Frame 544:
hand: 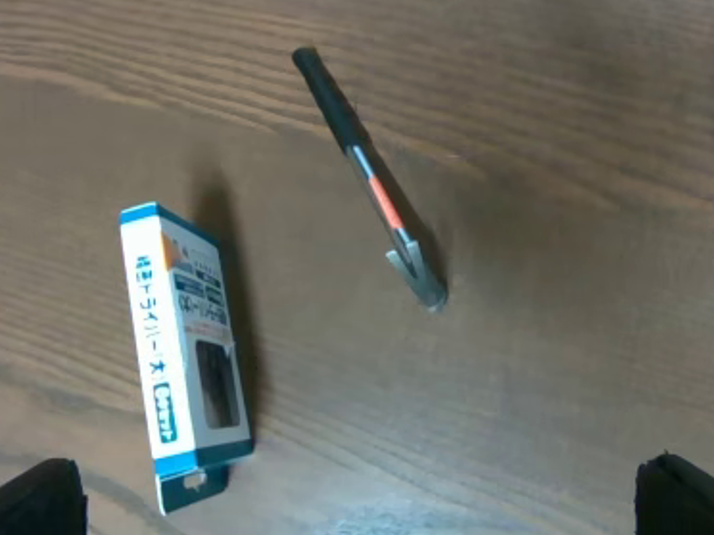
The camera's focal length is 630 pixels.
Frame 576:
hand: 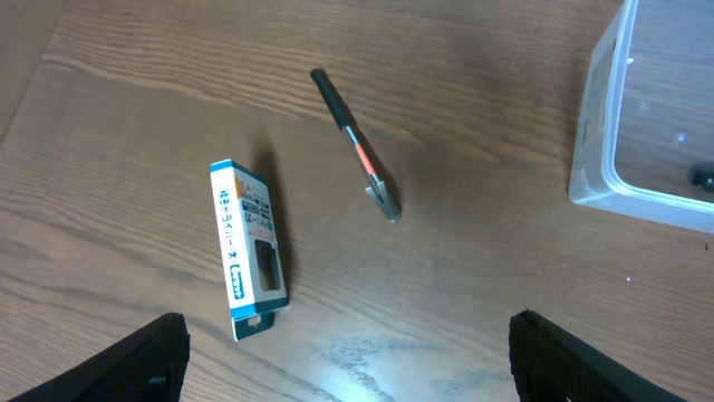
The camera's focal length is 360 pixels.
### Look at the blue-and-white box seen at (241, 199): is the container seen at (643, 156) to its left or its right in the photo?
Right.

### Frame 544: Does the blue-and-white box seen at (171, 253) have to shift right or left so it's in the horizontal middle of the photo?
Right.

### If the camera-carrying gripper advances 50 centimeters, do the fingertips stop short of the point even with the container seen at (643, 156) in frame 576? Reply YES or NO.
NO.

